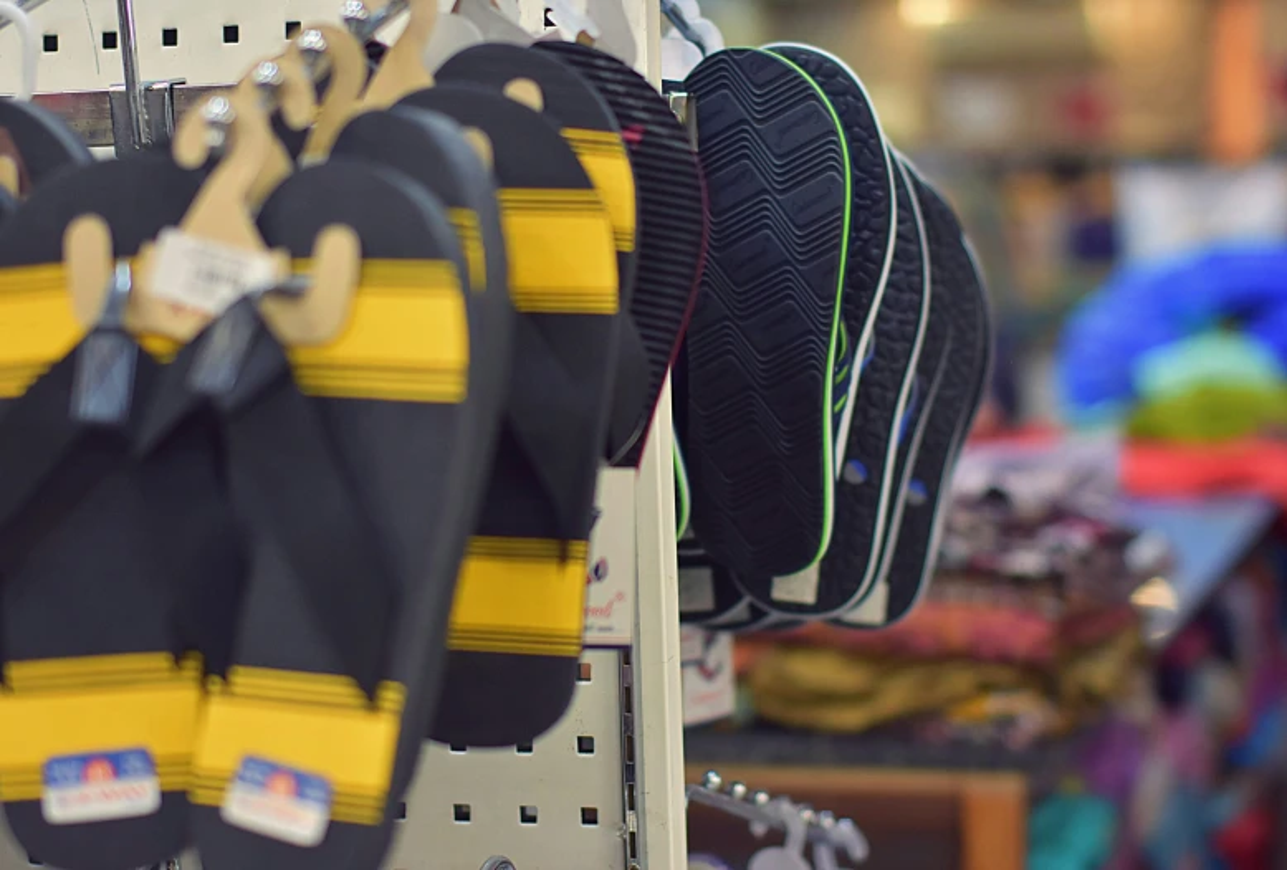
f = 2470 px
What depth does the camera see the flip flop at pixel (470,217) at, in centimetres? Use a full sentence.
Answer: The flip flop at pixel (470,217) appears at a camera distance of 91.0 cm.
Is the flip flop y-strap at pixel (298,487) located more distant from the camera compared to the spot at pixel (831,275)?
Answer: nope
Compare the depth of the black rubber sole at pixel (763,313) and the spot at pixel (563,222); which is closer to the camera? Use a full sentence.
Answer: Of the black rubber sole at pixel (763,313) and the spot at pixel (563,222), the one in front from the camera's view is the spot at pixel (563,222).
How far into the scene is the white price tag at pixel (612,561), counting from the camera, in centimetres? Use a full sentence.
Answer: From the viewpoint of this photo, the white price tag at pixel (612,561) is 129.2 cm away.
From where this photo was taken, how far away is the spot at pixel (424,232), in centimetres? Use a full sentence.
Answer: Seen from the camera, the spot at pixel (424,232) lies at a depth of 89.3 cm.
